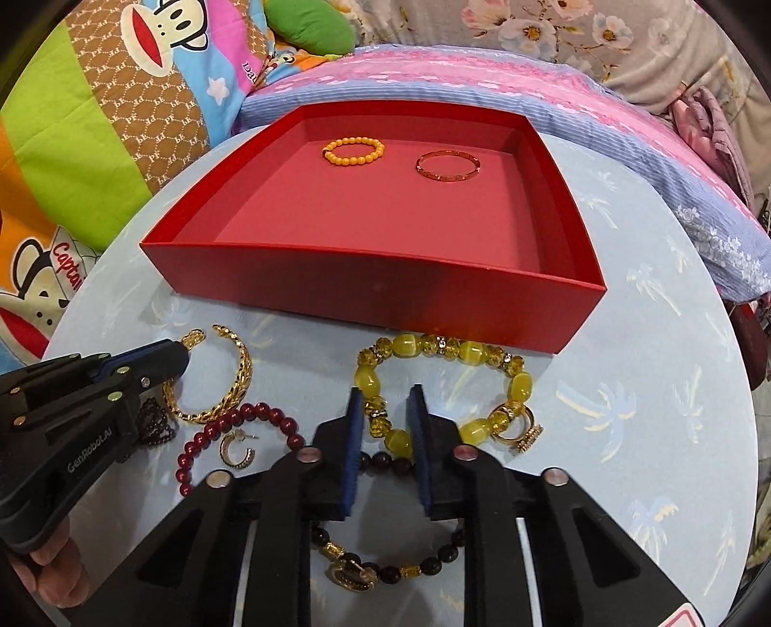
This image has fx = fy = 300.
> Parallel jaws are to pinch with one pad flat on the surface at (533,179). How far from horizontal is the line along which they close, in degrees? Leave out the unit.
5
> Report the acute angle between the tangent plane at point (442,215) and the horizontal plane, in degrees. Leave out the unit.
1
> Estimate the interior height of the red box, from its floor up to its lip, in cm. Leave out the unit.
5.1
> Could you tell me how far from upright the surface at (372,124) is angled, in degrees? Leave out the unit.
6
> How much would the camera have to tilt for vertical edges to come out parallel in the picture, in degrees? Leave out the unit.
54
